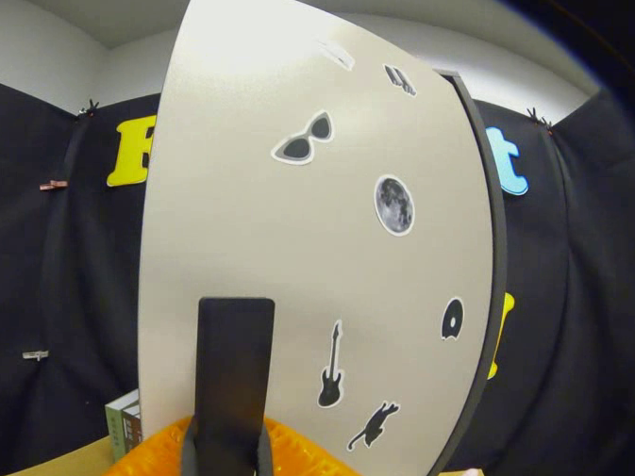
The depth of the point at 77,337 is 0.684 meters.
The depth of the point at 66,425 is 0.589 meters.
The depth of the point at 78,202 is 0.758 meters.
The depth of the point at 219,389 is 0.100 meters.
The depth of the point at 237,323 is 0.108 meters.
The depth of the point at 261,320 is 0.114 meters.
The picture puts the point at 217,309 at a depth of 0.104 meters.
